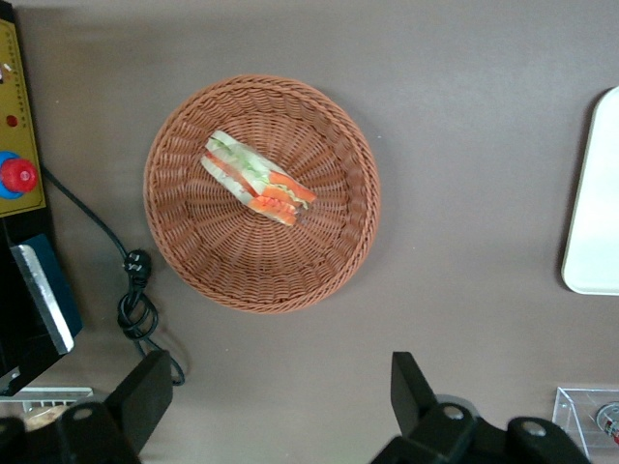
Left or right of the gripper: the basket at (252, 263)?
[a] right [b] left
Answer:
[b]
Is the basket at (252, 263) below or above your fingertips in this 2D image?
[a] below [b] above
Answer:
[b]
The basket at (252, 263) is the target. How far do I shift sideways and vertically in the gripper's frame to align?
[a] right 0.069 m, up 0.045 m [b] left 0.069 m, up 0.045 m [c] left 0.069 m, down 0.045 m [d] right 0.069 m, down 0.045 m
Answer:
[c]
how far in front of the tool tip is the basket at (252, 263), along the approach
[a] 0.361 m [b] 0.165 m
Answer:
[a]
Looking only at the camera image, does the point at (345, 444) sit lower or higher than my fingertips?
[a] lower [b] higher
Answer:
[a]
